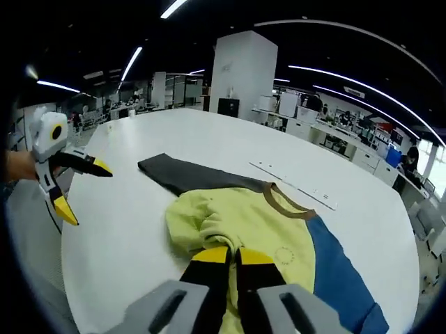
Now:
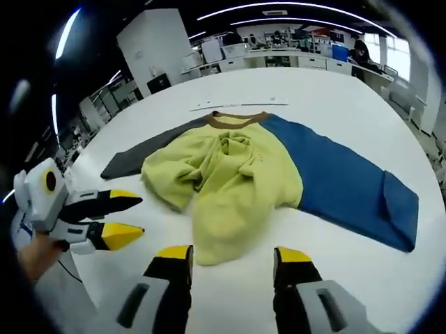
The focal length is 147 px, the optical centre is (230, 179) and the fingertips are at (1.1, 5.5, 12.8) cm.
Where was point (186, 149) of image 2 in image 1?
[230, 210]
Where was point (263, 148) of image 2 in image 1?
[298, 249]
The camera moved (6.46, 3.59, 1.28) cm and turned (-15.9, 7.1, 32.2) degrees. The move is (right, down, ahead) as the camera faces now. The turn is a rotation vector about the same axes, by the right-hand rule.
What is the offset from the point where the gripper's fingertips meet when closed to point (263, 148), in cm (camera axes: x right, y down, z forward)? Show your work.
In image 1: (298, 249)
Lens distortion: too large to triangulate
Depth ≈ 21.6 cm
Right of the camera ≈ 5.1 cm
Down from the camera ≈ -4.7 cm
From the fingertips = (right, down, depth) − fingertips = (5.1, -4.7, 21.6) − (1.1, 5.5, 12.8) = (4.0, -10.2, 8.8) cm
Between the fingers? no
